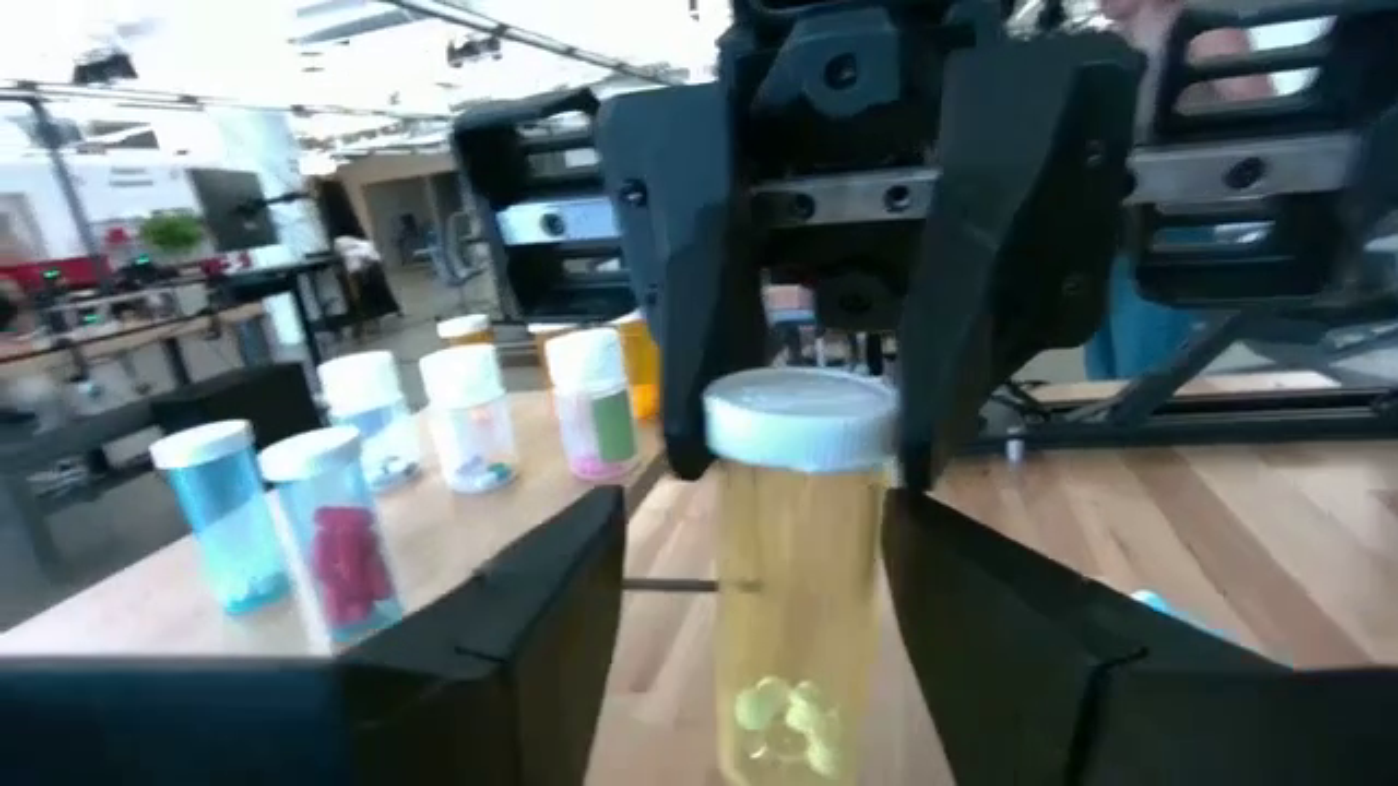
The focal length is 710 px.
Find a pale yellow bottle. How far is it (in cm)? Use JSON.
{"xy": [798, 418], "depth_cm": 9.1}
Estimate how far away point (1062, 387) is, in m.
0.717
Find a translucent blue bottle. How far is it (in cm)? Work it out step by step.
Position in the image: (206, 459)
Opposite edges: (196, 428), (256, 608)
Size in pixels = √((256 - 196)² + (608 - 428)²) = 190 px
Actual size ≈ 6.5 cm
Depth = focal length · actual size / size in pixels = 710 · 6.5 / 190 = 24.3 cm
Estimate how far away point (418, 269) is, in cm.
493.2
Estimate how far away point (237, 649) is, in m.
0.221
